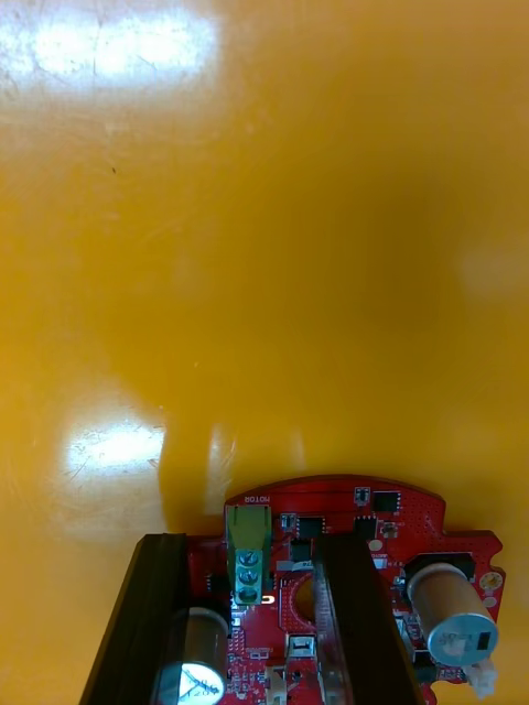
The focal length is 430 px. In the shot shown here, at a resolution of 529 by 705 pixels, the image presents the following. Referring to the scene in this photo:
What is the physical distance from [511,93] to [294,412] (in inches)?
2.75

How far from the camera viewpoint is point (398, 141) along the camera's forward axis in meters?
0.072

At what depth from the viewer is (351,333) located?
87mm

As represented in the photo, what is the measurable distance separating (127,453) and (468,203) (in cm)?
8.8

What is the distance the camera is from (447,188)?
76 mm

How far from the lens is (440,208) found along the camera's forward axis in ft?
0.252

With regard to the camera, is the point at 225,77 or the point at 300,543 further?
the point at 300,543

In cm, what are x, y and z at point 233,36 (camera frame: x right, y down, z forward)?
(-0.3, -4.7, 6.5)

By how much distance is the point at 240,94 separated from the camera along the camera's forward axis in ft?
0.226

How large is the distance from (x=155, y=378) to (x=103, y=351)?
1.2 cm

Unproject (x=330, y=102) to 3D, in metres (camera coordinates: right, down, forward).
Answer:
(0.012, -0.039, 0.070)

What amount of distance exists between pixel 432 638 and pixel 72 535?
90 millimetres

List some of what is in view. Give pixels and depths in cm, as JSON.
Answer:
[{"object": "red circuit board", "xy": [363, 512], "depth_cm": 10.5}]

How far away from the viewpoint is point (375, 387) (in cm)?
9.3

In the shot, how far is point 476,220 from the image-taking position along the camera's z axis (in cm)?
7.8

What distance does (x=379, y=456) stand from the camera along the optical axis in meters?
0.101

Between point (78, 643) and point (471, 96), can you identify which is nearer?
point (471, 96)
